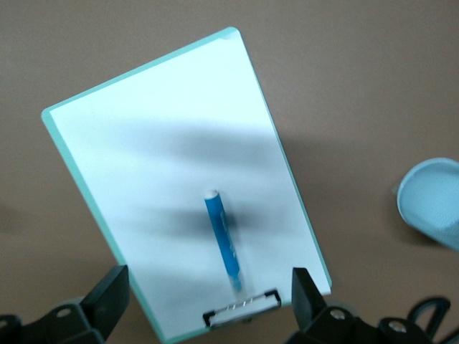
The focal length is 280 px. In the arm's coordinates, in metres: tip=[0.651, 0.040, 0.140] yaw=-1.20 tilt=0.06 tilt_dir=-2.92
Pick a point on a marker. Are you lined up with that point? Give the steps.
Marker: pixel (223, 240)
Where the gripper would land: (220, 208)
Error right in the image ≈ 0.002 m
Error up in the image ≈ -0.036 m
Image right, in the arm's axes = (cos(yaw), sin(yaw)) = (cos(-1.20), sin(-1.20)) = (0.362, -0.932)
Image up, in the arm's axes = (-sin(yaw), cos(yaw)) = (0.932, 0.362)
Move = error right × image right + error up × image up = 0.002 × (0.362, -0.932) + (-0.036) × (0.932, 0.362) = (-0.033, -0.015) m
Goal = tip + move = (0.651, 0.040) + (-0.033, -0.015) = (0.618, 0.025) m
Distance to move = √((-0.033)² + (-0.015)²) = 0.036 m
Lined up (within 0.02 m)? 0.036 ≥ 0.02, so no
